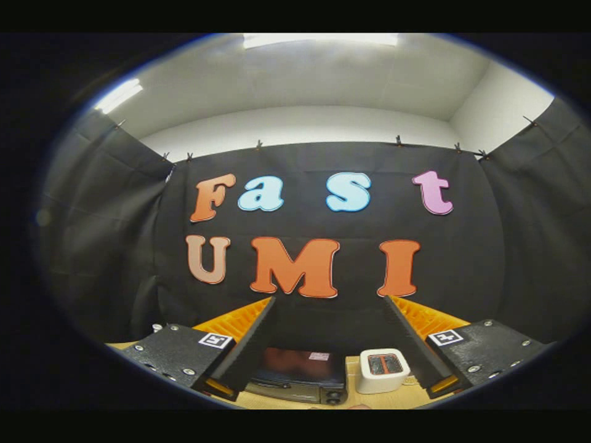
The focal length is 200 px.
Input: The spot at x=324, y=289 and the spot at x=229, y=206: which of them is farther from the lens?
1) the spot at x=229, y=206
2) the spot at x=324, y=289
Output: 1
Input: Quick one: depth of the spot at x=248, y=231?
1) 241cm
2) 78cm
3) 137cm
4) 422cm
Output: 2
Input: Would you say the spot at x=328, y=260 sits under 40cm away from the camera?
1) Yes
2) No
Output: 2
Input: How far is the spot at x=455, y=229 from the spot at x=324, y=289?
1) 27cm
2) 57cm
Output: 2
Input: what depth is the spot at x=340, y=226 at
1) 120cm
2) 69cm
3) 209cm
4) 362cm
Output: 2
